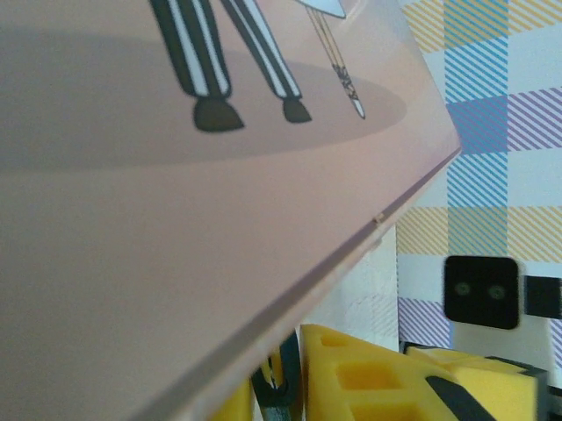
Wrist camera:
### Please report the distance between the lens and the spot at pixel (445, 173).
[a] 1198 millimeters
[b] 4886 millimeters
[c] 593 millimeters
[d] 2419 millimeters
[c] 593 millimeters

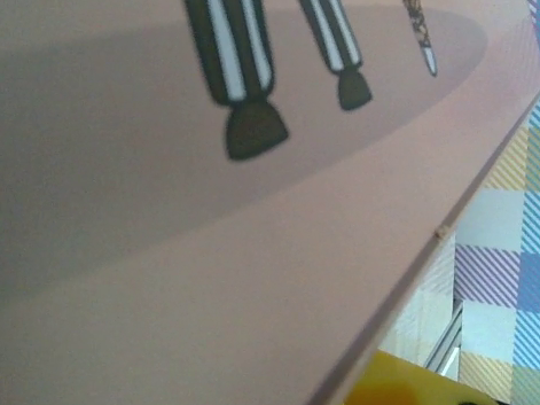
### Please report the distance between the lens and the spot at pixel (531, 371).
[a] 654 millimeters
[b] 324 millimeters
[a] 654 millimeters

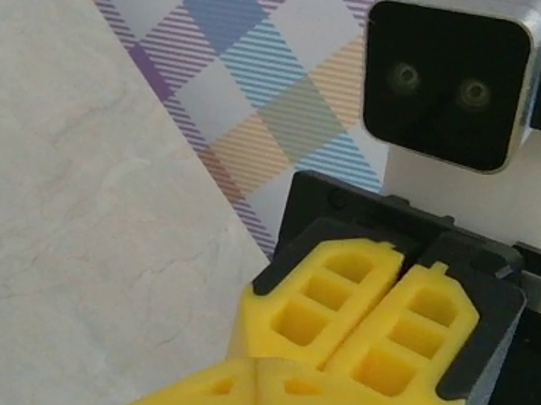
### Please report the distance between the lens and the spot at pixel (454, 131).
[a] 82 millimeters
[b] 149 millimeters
[b] 149 millimeters

